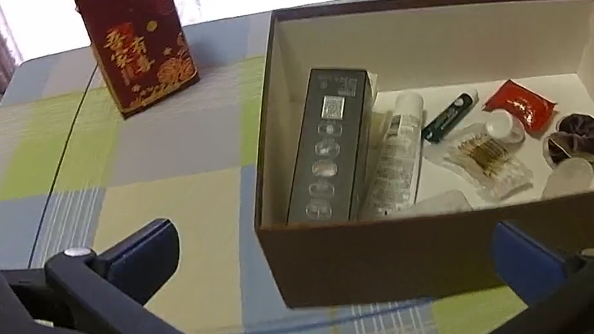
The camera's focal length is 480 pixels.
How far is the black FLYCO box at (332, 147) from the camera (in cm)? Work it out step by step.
Actual size: about 5.0 cm
Edge pixels: (299, 143), (367, 152)
Apparent size = sqrt((367 - 299)^2 + (152 - 143)^2) = 69 px
Distance = focal length * actual size / apparent size = 480 * 5.0 / 69 = 34.8 cm
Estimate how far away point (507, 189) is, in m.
0.402
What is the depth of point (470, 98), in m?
0.491
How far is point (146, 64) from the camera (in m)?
0.498
